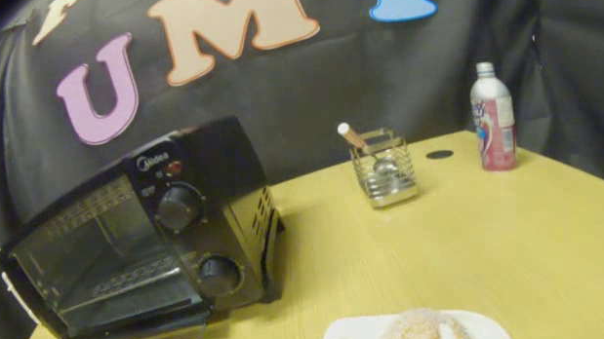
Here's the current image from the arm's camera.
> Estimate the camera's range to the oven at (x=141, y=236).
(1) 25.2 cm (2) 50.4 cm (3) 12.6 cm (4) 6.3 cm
2
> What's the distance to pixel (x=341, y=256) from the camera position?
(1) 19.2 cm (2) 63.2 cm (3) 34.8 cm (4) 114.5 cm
3
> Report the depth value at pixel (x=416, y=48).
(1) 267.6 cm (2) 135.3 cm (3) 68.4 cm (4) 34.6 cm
3
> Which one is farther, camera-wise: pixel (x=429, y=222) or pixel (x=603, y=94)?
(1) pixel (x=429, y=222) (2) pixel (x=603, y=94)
2
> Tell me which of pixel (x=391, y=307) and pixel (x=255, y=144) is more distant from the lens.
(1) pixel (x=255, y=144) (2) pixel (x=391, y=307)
1
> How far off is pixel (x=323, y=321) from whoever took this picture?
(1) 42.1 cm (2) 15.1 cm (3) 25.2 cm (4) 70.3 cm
3
